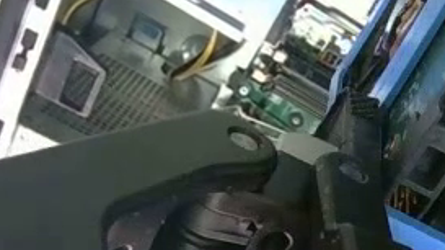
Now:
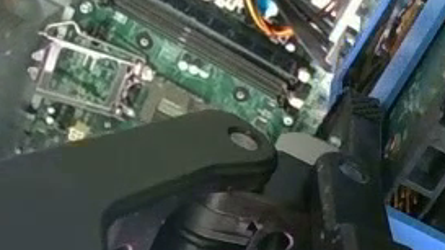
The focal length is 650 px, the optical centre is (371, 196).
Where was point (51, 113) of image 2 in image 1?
hidden
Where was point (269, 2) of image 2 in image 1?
hidden
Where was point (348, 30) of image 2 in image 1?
out of view
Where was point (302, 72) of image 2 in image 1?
out of view
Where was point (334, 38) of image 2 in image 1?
out of view
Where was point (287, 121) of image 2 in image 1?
hidden
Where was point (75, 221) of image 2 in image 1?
on the gripper
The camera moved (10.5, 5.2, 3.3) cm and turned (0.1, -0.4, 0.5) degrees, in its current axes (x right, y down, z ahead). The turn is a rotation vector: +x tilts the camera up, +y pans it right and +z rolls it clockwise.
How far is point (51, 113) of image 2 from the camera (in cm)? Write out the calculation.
In image 1: hidden, so can't triangulate
Depth by eye ≈ 47.4 cm
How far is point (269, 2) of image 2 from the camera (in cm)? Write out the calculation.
In image 1: hidden, so can't triangulate
Depth by eye ≈ 39.0 cm
